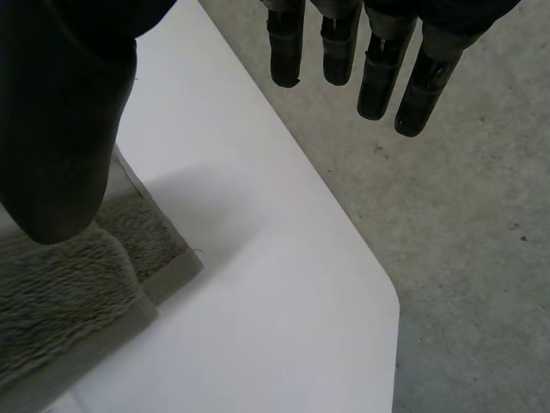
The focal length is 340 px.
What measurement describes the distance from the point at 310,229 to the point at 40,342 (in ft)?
1.102

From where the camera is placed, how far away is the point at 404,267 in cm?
58.7

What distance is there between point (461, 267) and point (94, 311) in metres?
0.546

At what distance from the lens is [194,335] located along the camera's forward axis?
0.764ft

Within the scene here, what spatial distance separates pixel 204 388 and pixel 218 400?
0.014 m

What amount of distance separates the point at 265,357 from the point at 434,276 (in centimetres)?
41.0

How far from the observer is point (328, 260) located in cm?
45.0

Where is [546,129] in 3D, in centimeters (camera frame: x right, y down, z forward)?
(37.0, -10.0, 45.1)

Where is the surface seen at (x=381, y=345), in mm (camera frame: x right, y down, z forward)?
(146, 189, 449)

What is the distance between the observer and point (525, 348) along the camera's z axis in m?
0.551

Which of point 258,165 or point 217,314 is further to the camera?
point 258,165

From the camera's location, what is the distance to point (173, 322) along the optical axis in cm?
22.6

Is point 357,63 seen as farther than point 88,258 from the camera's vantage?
Yes

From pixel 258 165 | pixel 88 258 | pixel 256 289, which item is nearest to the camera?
pixel 88 258

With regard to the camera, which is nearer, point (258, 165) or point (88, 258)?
point (88, 258)

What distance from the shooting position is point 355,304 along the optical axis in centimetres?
44.7

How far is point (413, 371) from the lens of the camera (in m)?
0.649

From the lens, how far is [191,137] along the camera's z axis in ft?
1.167

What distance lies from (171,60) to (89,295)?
1.029 feet

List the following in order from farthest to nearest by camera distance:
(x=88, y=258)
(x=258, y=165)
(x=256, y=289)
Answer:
(x=258, y=165), (x=256, y=289), (x=88, y=258)

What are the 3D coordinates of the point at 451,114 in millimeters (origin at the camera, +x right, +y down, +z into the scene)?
(261, -129, 488)

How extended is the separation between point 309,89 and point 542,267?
44.9 cm

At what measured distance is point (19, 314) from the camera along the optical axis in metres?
0.165
